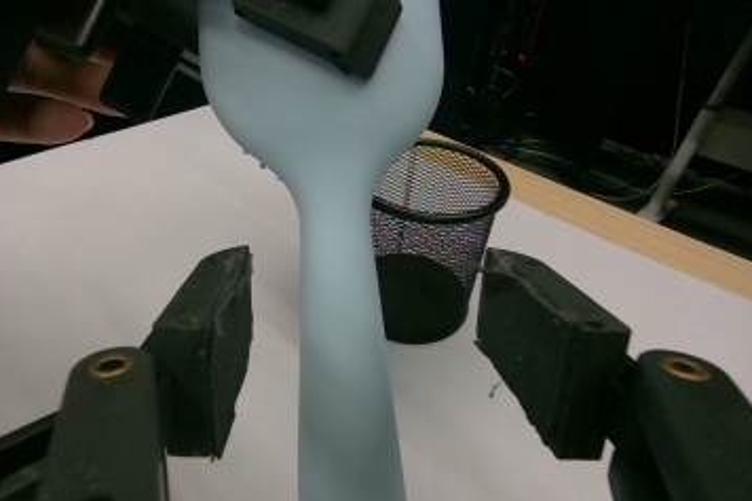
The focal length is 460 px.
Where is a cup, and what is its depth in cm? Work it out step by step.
Position in the image: (444, 187)
Opposite edges: (390, 340), (458, 146)
Apparent span = sqrt((458 - 390)^2 + (340 - 146)^2) = 206 px
Physical span ≈ 12.6 cm
Depth = focal length * physical span / apparent span = 460 * 12.6 / 206 = 28.1 cm
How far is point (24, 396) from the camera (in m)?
0.25
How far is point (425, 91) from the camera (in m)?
0.13
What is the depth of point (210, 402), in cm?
7.0
